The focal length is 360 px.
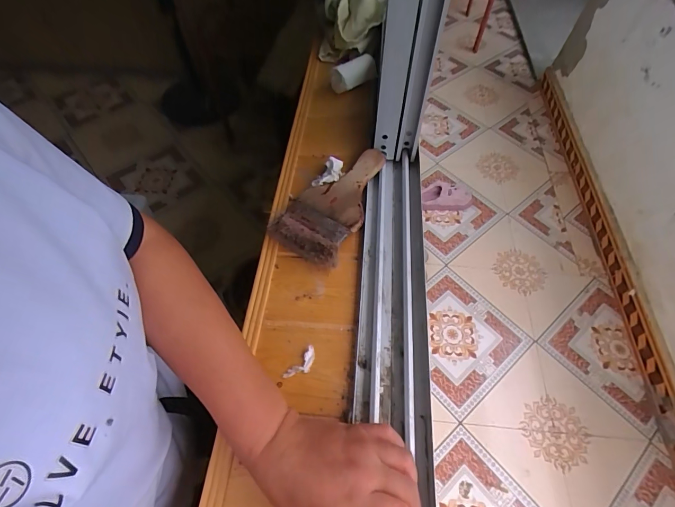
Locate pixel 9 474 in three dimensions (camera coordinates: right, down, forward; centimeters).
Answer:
(-14.3, 9.6, 15.8)

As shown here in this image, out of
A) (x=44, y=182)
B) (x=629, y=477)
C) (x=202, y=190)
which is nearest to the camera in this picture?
(x=44, y=182)

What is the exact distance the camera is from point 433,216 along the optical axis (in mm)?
1604

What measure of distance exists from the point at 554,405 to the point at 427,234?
0.76 metres

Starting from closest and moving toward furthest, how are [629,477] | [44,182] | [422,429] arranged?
[44,182]
[422,429]
[629,477]

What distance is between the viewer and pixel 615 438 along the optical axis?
112.0 centimetres

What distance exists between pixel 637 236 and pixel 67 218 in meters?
1.66

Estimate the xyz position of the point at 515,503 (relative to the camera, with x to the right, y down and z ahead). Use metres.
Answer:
(0.510, 0.715, 1.041)

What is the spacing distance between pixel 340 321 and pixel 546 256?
1.38 metres

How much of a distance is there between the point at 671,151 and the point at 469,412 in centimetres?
110.7

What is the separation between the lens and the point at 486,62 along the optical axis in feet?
7.30

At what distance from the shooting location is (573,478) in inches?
42.32

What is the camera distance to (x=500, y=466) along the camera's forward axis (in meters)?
1.09

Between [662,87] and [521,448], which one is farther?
[662,87]

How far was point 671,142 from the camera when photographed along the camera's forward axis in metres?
1.23

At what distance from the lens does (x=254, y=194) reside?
1744 millimetres

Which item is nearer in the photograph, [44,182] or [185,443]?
[44,182]

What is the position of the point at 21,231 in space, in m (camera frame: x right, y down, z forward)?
(-0.156, -0.011, 0.180)

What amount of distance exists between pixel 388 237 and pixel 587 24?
6.646 ft

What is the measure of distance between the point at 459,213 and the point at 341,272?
1293mm

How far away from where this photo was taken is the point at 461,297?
1401 mm

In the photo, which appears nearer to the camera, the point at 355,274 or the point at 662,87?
the point at 355,274

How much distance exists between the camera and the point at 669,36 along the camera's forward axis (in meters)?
1.24
